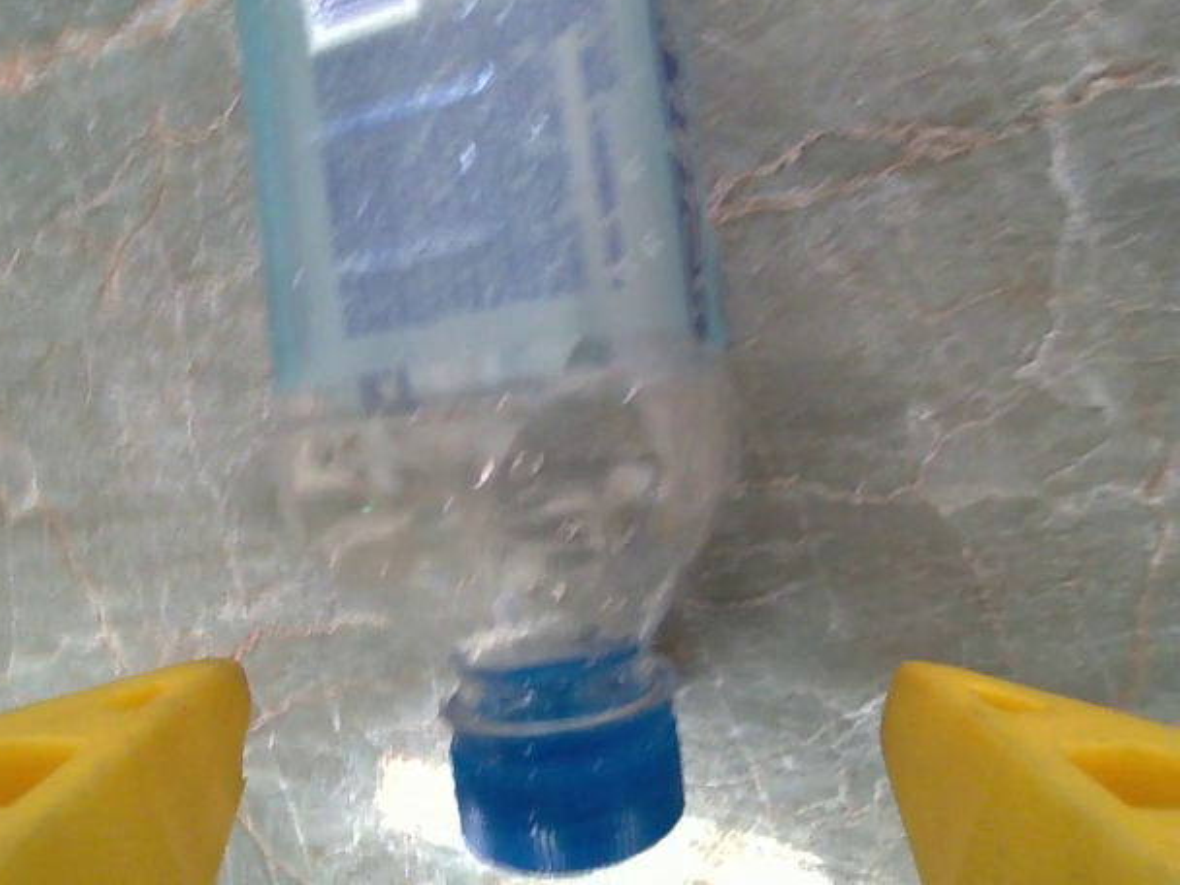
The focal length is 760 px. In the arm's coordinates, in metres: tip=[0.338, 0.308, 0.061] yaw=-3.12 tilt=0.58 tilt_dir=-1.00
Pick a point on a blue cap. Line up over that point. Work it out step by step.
Blue cap: pixel (567, 769)
Spot straight below the gripper: (576, 691)
Gap right in the picture ≈ -0.001 m
Gap up in the picture ≈ -0.010 m
Picture right, in the arm's axes = (cos(yaw), sin(yaw)) = (cos(-3.12), sin(-3.12)) = (-1.000, -0.022)
Picture up, in the arm's axes = (-sin(yaw), cos(yaw)) = (0.022, -1.000)
Move = gap right × picture right + gap up × picture up = -0.001 × (-1.000, -0.022) + (-0.010) × (0.022, -1.000) = (0.001, 0.010) m
Goal = tip + move = (0.338, 0.308) + (0.001, 0.010) = (0.339, 0.318) m
Distance to move = √(0.001² + 0.010²) = 0.010 m
Lined up before the move (within 0.02 m)? 0.010 < 0.02, so yes
